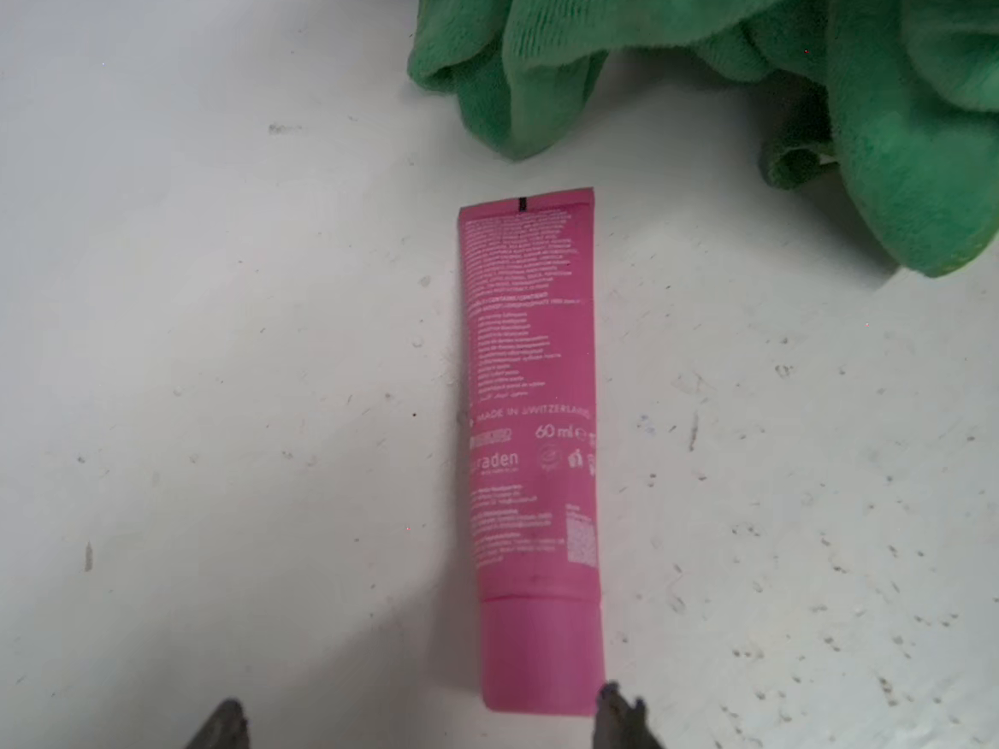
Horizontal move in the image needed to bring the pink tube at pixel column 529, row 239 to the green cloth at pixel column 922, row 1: right.
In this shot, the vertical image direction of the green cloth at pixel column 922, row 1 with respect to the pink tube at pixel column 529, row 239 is up.
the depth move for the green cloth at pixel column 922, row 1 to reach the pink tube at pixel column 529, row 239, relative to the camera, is farther
